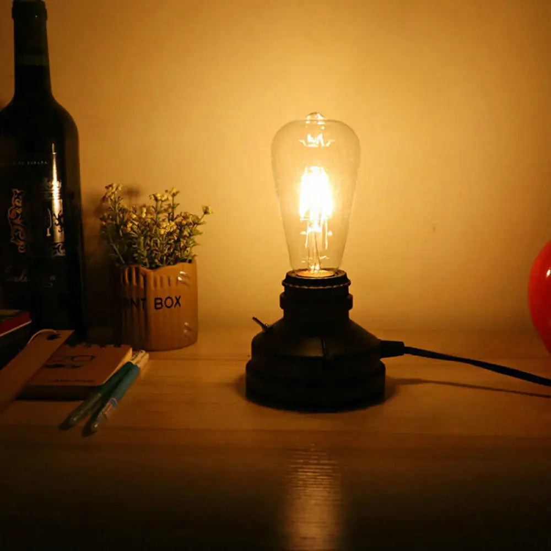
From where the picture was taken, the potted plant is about 31.9 inches away.
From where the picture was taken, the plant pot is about 31.8 inches away.
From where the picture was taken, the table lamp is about 27.9 inches away.
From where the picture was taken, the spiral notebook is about 28.3 inches away.
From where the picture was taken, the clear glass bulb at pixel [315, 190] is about 30.0 inches away.
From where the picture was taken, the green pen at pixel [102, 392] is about 27.3 inches away.
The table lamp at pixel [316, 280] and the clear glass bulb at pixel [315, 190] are 3.5 inches apart.
